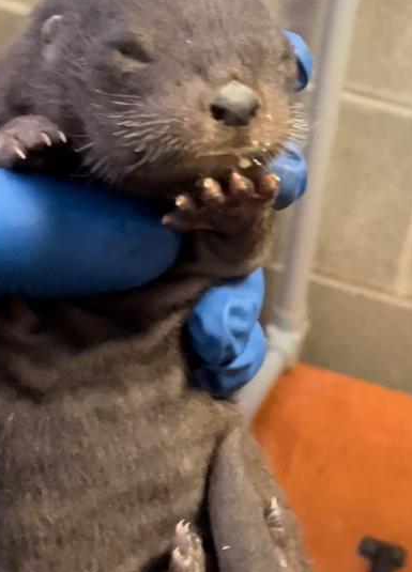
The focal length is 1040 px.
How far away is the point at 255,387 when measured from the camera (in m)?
1.32

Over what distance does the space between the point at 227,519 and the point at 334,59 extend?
0.78 meters

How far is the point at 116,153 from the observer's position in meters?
0.63

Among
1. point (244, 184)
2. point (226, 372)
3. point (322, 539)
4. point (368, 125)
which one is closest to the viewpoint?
point (244, 184)

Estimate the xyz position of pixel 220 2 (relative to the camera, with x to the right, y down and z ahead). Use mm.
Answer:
(9, -170, 637)

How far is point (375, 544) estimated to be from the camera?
3.71 ft

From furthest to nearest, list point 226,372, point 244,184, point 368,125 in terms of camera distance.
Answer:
1. point 368,125
2. point 226,372
3. point 244,184

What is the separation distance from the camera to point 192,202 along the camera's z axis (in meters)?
0.64

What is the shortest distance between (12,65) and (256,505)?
0.35 m

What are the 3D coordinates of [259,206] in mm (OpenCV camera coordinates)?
(33, -49, 652)

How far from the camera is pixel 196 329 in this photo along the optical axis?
709 millimetres

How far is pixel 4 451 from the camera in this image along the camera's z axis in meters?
0.65

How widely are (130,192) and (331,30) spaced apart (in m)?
0.66

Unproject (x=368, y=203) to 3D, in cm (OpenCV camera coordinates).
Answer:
(22, -11, 143)

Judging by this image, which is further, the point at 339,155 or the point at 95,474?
the point at 339,155

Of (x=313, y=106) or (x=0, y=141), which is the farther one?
(x=313, y=106)

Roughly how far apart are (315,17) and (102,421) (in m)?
0.83

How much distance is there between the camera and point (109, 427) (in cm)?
66

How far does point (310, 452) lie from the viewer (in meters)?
1.31

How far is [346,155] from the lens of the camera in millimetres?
1409

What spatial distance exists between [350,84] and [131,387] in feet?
2.64

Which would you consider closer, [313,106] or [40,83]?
[40,83]

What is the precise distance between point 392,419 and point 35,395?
852 mm
